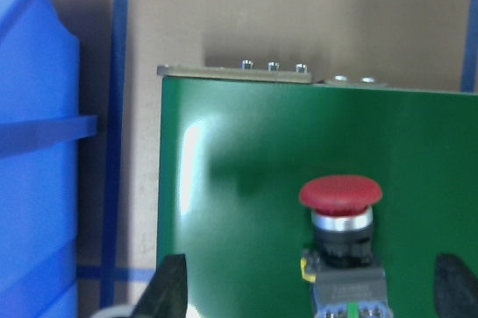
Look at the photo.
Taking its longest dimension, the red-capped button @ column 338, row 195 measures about 1.7 inches.
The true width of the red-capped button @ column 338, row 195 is 0.8 inches.
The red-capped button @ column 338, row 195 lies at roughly 8.3 inches from the camera.
